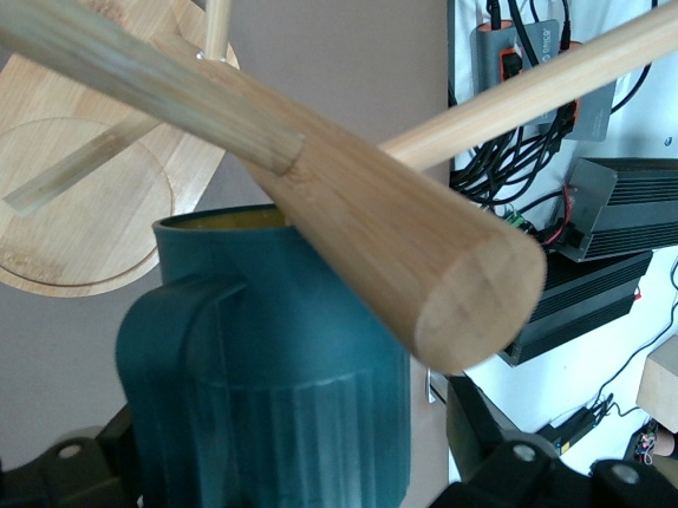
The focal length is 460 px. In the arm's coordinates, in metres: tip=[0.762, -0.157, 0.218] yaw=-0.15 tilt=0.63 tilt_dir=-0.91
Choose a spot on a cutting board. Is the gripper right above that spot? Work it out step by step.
Cutting board: pixel (85, 245)
Going straight down, the gripper lands at: (185, 193)
Offset right in the picture ≈ -0.071 m
Offset up in the picture ≈ -0.025 m
Picture right, in the arm's axes = (cos(yaw), sin(yaw)) = (cos(-0.15), sin(-0.15)) = (0.989, -0.149)
Picture up, in the arm's axes = (-sin(yaw), cos(yaw)) = (0.149, 0.989)
Move = offset right × picture right + offset up × picture up = -0.071 × (0.989, -0.149) + (-0.025) × (0.149, 0.989) = (-0.074, -0.014) m
New position = tip + move = (0.762, -0.157) + (-0.074, -0.014) = (0.688, -0.171) m
Distance to move = √((-0.074)² + (-0.014)²) = 0.075 m
Lined up (within 0.02 m)? 0.075 ≥ 0.02, so no
